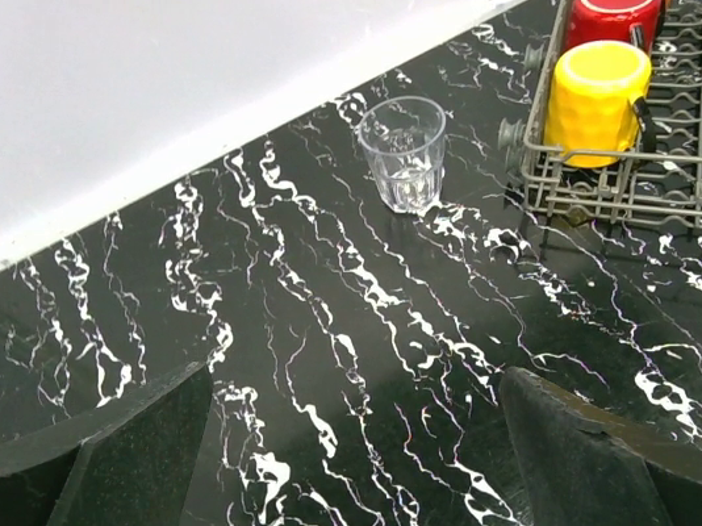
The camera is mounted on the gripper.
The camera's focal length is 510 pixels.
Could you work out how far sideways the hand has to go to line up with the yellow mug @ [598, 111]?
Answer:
Right 21.3 cm.
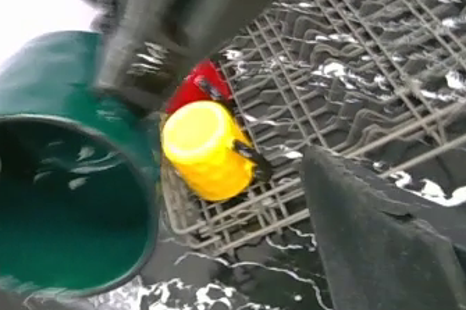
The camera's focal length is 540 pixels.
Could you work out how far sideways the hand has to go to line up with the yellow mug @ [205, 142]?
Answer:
Right 5.2 cm.
